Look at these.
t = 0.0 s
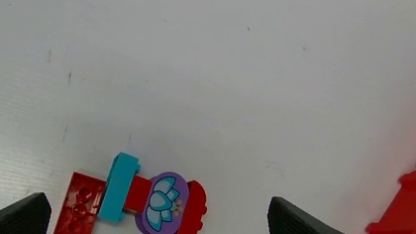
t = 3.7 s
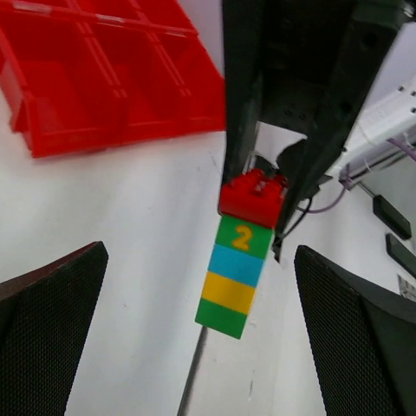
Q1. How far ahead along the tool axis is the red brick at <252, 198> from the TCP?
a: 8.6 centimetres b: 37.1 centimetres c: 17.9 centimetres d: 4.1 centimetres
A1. d

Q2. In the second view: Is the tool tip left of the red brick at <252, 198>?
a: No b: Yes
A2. b

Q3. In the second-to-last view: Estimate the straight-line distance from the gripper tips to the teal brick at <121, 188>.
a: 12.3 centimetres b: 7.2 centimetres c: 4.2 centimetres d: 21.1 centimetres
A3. d

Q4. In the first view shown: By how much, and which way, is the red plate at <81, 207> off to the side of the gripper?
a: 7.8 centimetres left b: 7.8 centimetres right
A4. a

